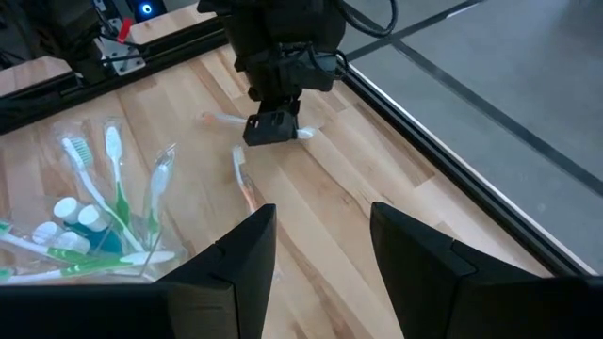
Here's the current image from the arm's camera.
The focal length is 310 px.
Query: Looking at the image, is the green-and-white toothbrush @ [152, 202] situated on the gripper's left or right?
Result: The answer is left.
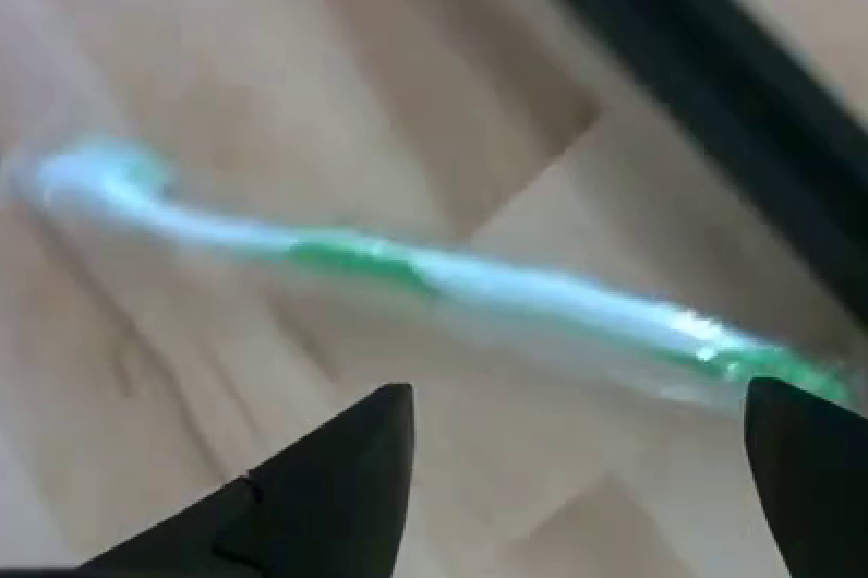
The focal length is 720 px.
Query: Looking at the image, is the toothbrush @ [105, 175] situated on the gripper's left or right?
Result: The answer is left.
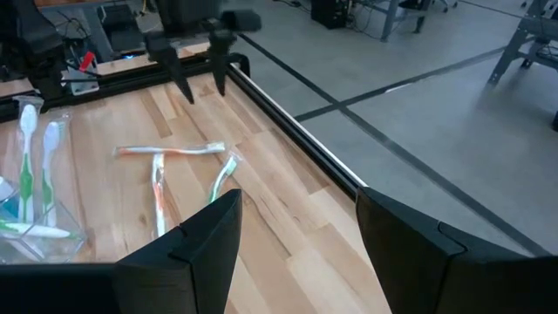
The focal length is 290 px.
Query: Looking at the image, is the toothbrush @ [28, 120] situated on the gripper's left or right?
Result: The answer is left.
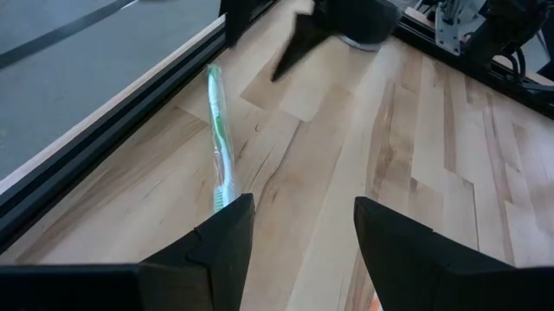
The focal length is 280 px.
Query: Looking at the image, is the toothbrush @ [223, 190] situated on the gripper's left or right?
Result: The answer is left.
